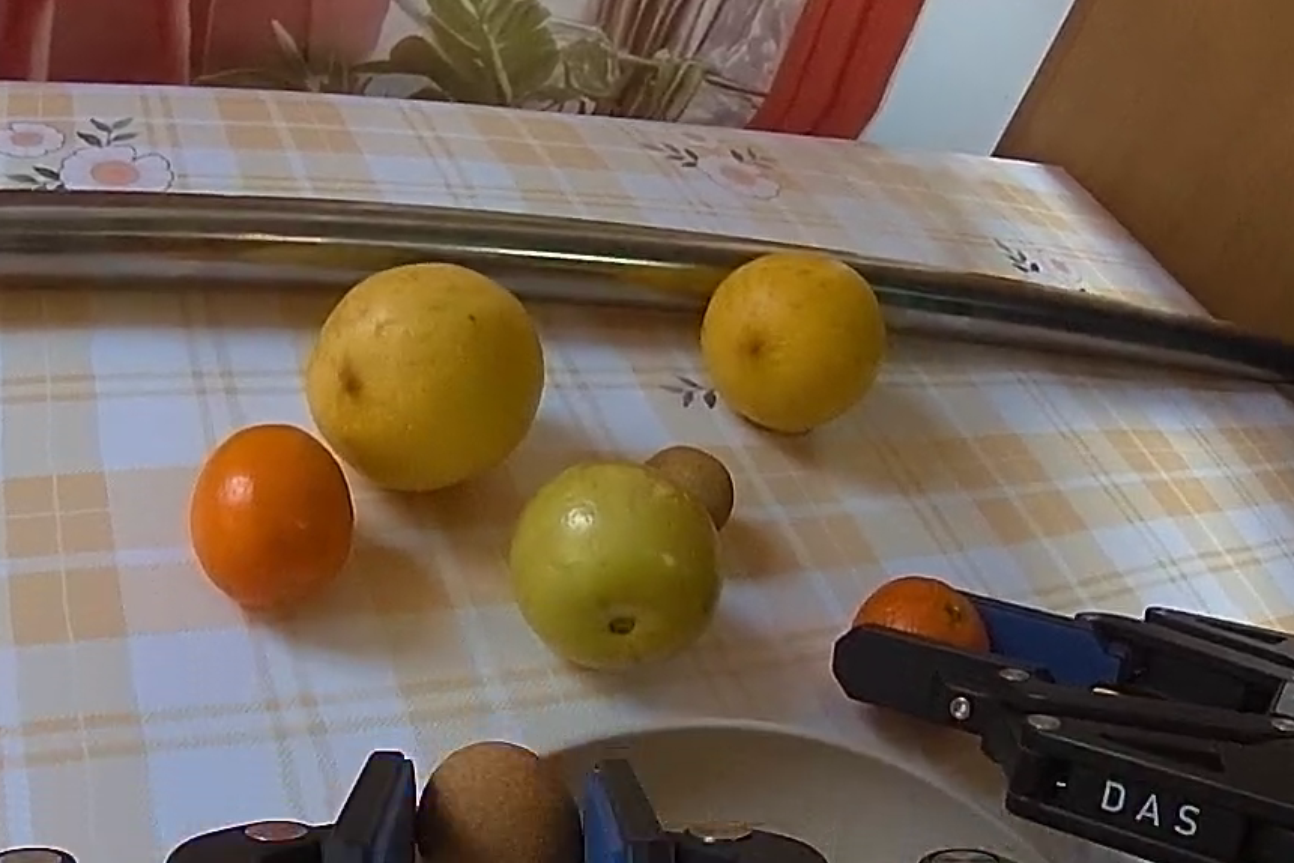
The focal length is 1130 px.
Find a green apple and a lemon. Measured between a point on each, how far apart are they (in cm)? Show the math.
Green apple: at (616, 560), depth ≈ 23.7 cm
Lemon: at (424, 376), depth ≈ 25.1 cm
Difference across the image ≈ 5.8 cm
Depth difference = 25.1 − 23.7 = 1.4 cm
Total distance = √(difference across the image² + depth difference²) = √(5.8² + 1.4²) = 6.0 cm
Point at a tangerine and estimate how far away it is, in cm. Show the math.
Pixel: (274, 505)
Edges: (272, 424), (272, 609)
Apparent size = 609 − 424 = 185 px
Real size ≈ 4.0 cm
Depth = focal length × real size ÷ apparent size = 1130 × 4.0 ÷ 185 = 24.4 cm
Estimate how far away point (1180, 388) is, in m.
0.470
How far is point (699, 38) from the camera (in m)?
0.735
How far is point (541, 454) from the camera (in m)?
0.311
